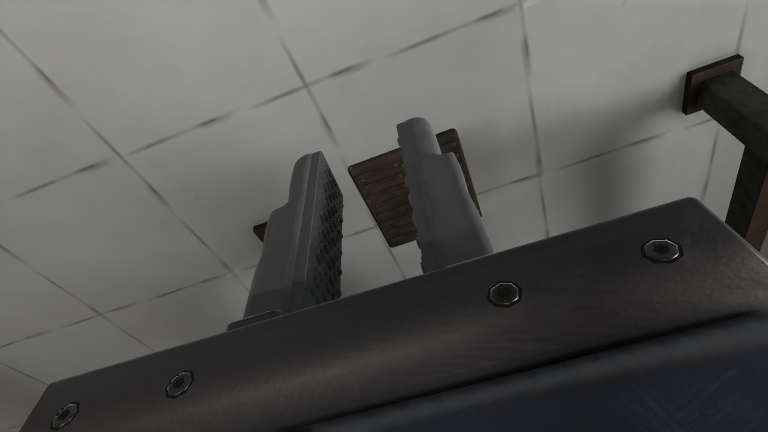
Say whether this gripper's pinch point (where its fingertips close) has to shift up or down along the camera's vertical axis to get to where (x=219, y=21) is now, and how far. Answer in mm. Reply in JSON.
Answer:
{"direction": "up", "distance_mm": 187}

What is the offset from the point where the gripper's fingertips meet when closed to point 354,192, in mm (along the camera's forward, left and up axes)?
(503, 38, 16)

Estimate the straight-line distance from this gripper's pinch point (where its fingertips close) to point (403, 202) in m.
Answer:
0.311

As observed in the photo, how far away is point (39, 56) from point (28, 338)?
58.4 cm

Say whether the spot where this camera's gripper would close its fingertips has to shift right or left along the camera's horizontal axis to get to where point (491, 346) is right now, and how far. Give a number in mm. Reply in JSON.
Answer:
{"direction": "right", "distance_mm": 19}

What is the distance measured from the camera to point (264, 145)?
58.6 cm

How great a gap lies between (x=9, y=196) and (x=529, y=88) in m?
0.697

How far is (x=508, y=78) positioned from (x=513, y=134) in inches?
3.42

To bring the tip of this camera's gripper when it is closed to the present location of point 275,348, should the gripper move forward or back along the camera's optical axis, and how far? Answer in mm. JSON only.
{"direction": "back", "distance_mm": 87}

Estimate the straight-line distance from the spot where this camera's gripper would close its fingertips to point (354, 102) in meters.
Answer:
0.421

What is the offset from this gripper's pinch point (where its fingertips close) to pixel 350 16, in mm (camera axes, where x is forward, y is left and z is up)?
(331, 31, 197)

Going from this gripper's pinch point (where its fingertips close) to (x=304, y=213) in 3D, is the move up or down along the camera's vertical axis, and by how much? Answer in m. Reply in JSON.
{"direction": "down", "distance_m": 0.018}

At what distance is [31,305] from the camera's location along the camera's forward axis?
0.752 meters

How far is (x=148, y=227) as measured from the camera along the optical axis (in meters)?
0.661

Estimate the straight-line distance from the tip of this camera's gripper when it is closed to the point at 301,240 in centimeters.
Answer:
5.2

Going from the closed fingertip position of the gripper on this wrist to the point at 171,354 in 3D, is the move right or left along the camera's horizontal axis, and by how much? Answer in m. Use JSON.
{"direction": "left", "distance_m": 0.030}

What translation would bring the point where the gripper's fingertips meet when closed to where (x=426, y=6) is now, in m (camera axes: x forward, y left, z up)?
(0.332, -0.051, 0.208)

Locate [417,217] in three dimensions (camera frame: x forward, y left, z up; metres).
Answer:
(0.104, -0.008, 0.000)

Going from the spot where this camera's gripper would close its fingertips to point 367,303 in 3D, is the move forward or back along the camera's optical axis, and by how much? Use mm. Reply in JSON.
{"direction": "back", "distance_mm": 86}

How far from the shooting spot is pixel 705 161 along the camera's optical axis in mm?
692
